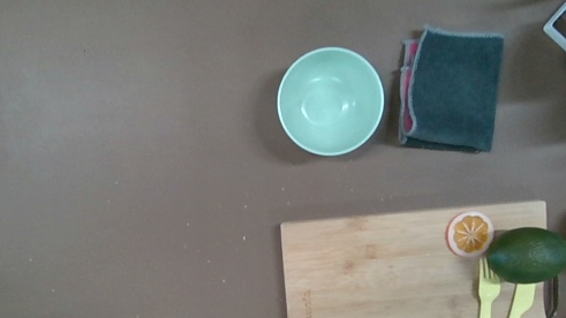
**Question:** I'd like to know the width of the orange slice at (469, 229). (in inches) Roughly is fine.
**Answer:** 2

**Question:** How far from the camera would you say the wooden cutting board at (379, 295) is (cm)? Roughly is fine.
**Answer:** 57

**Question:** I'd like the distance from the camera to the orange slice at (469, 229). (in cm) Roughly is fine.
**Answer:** 55

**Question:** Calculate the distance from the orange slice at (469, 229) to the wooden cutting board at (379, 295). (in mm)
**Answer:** 137

